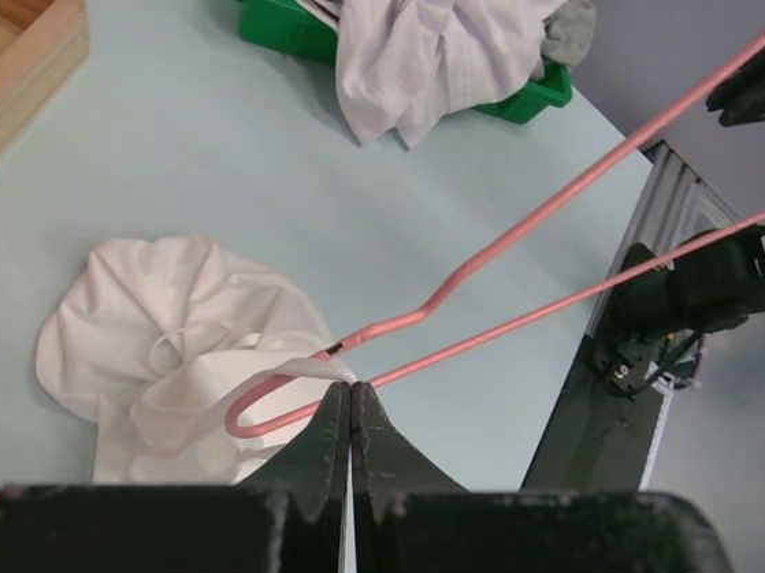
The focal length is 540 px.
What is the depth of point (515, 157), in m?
0.61
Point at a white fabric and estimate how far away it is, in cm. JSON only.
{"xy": [167, 327], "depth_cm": 37.3}
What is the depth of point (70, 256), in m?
0.38
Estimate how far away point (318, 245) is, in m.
0.46
